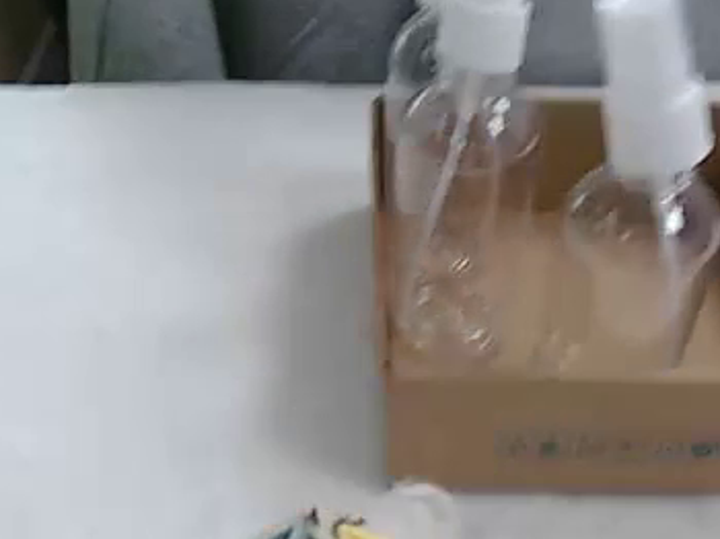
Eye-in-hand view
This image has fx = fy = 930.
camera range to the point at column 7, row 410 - 29.9 centimeters
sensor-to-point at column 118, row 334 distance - 32.7 centimeters
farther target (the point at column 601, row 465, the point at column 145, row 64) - The point at column 145, row 64
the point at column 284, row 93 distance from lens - 45.7 centimeters
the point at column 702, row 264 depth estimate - 23.5 centimeters
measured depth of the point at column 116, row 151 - 41.8 centimeters
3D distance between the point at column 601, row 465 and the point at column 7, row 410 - 18.7 centimeters
